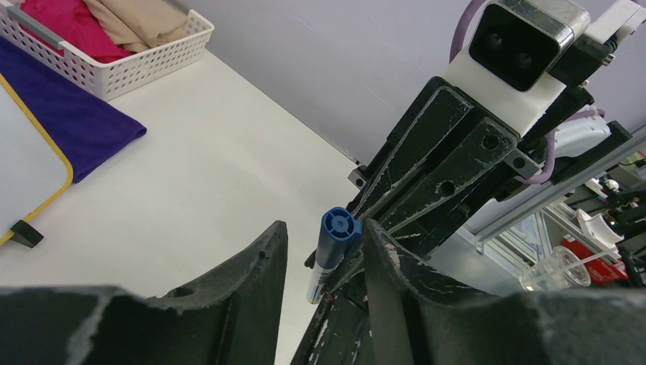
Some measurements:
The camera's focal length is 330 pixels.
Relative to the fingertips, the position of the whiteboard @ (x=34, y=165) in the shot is higher.
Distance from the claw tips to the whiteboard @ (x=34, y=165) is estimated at 384 mm.
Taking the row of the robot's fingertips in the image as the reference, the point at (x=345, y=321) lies below it.
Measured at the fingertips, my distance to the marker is 37 mm.
